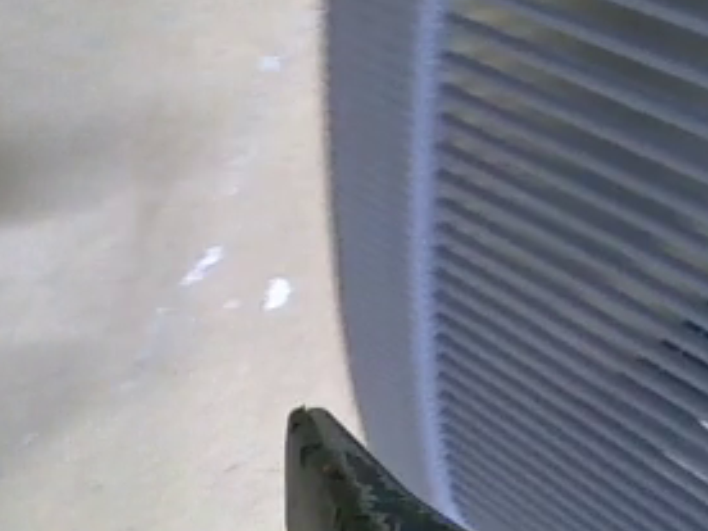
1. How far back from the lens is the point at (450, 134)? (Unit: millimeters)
192 millimeters.
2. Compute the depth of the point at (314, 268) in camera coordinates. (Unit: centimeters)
21.2 centimeters.
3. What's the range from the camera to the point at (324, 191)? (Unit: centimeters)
19.8 centimeters.
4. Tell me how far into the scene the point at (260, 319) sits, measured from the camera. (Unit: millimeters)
209 millimeters.
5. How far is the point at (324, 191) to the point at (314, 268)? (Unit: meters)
0.020 meters.
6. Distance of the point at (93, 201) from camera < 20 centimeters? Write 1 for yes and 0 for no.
1
